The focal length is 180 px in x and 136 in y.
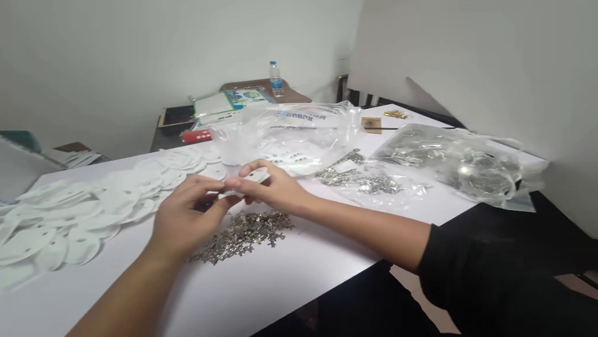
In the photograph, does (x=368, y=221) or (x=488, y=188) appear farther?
(x=488, y=188)

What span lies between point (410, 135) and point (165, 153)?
2.089 feet

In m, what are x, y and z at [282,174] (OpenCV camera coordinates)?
(-0.023, 0.012, 0.264)

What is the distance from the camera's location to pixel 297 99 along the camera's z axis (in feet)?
3.382

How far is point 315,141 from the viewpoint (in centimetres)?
57.8

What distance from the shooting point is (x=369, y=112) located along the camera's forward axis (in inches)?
29.12

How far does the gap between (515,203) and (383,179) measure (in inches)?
10.29

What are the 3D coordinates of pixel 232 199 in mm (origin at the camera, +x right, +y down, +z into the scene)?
(-88, 56, 261)

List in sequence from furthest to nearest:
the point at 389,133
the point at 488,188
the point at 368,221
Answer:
the point at 389,133 → the point at 488,188 → the point at 368,221

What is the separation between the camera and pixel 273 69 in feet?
3.231

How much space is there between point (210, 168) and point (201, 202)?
0.263 m

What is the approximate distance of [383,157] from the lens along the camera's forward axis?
466 mm

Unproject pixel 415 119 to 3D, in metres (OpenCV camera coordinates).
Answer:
(0.462, -0.260, 0.668)

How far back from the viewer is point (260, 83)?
1251mm

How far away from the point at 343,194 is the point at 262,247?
0.200 m

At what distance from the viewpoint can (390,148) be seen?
0.458 m

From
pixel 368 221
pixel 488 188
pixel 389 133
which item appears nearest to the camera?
pixel 368 221

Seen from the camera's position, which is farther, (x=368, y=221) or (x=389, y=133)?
(x=389, y=133)

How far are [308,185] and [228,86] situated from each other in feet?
3.764

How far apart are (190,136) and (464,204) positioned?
0.843 m

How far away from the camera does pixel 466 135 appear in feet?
1.433

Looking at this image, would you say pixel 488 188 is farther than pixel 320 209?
Yes

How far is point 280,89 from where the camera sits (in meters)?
1.050
